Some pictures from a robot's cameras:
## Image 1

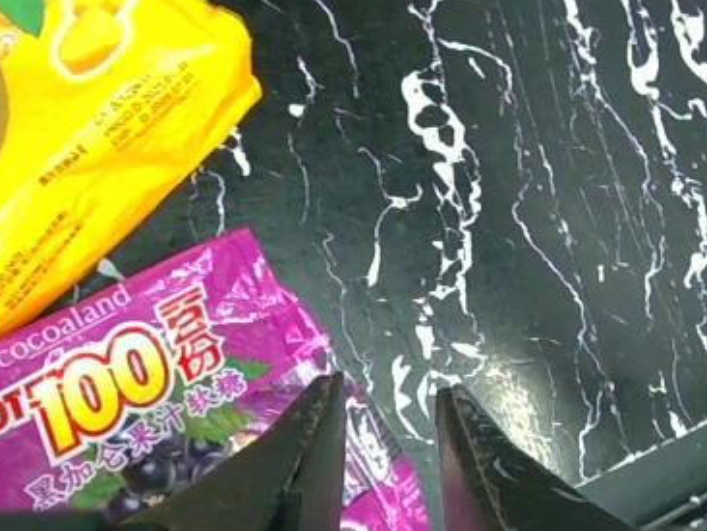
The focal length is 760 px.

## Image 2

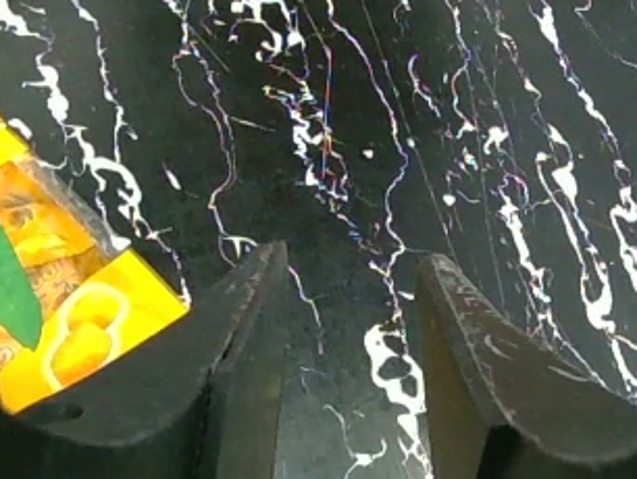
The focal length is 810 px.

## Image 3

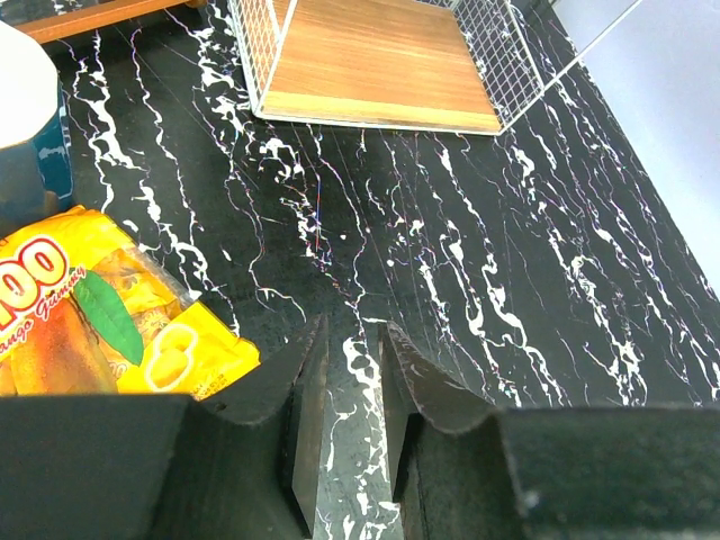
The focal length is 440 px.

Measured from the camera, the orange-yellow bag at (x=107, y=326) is 8.7 inches away.
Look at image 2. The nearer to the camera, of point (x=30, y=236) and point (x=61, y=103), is point (x=30, y=236).
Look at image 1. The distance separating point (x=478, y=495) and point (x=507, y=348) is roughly 9.8 inches.
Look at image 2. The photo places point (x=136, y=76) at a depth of 15.2 inches.
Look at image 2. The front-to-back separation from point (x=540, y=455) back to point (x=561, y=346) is 13.7 inches.
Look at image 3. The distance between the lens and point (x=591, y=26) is 28.9 inches.
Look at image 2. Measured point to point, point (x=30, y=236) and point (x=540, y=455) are 9.2 inches apart.
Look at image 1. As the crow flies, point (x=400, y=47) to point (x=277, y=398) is 6.8 inches.
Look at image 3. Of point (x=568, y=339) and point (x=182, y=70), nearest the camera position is point (x=182, y=70).
